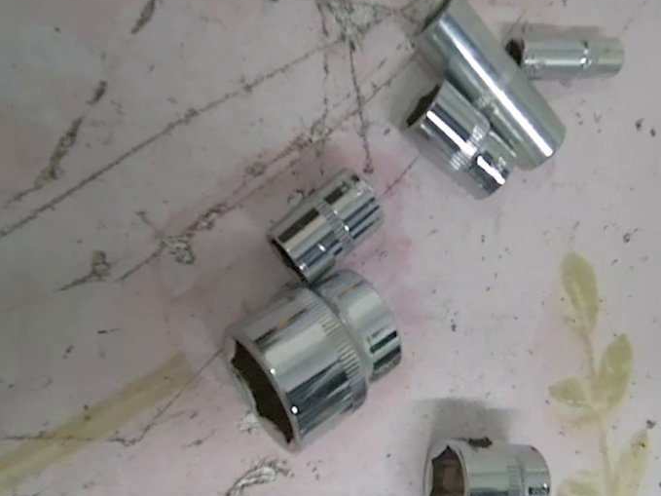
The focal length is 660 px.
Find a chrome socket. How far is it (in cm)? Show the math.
Pixel: (332, 221)
Edges: (286, 263), (370, 188)
Span in the image = √((370 - 286)² + (263 - 188)²) = 113 px
True span ≈ 2.7 cm
Depth = focal length · true span / span in the image = 660 · 2.7 / 113 = 15.8 cm
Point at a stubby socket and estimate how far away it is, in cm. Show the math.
Pixel: (455, 132)
Edges: (422, 97), (505, 181)
Span in the image = √((505 - 422)² + (181 - 97)²) = 118 px
True span ≈ 3.1 cm
Depth = focal length · true span / span in the image = 660 · 3.1 / 118 = 17.3 cm
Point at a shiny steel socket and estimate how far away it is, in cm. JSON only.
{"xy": [488, 485], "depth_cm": 17.3}
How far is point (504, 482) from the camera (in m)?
0.175
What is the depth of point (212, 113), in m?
0.158
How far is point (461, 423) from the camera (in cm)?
19.6
